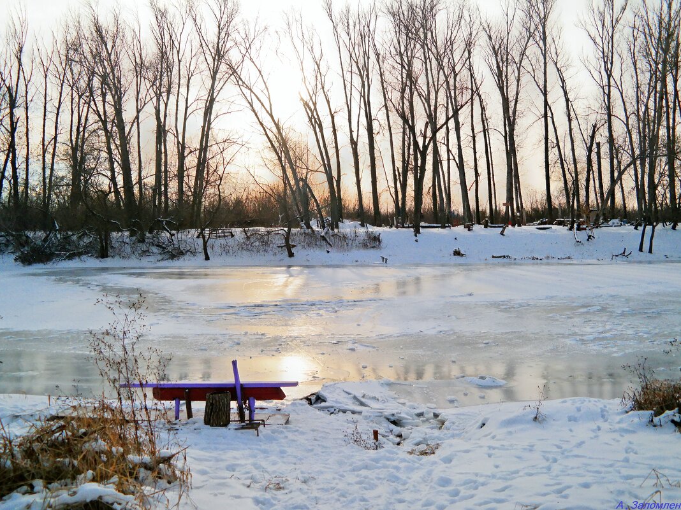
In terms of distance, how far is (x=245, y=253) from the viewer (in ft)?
101

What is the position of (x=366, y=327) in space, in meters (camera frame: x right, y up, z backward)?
(0.65, -1.83, -12.11)

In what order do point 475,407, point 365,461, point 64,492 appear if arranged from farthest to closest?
point 475,407 → point 365,461 → point 64,492

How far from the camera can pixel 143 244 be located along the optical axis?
105 feet

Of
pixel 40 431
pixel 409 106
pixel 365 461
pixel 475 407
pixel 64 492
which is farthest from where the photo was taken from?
pixel 409 106

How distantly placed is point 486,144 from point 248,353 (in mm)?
34733

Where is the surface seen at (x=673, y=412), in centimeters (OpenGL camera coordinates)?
(353, -167, -515)

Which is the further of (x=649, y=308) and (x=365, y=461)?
(x=649, y=308)

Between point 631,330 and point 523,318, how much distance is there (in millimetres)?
2477

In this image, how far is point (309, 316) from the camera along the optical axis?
13.6m

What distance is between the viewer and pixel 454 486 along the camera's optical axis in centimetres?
440

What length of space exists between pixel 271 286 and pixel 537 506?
16238mm

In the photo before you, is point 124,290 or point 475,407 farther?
point 124,290

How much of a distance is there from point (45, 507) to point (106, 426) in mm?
1081

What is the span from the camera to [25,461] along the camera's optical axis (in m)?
3.62

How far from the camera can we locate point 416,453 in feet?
17.5

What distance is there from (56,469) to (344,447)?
2.89m

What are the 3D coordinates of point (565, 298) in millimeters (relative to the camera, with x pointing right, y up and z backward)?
(7142, -1395, -15346)

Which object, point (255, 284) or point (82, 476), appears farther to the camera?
point (255, 284)

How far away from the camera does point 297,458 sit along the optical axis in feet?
16.8

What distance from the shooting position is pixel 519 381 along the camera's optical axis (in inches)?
310

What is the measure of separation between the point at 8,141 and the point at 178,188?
42.4 feet

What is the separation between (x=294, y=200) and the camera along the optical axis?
3740 centimetres
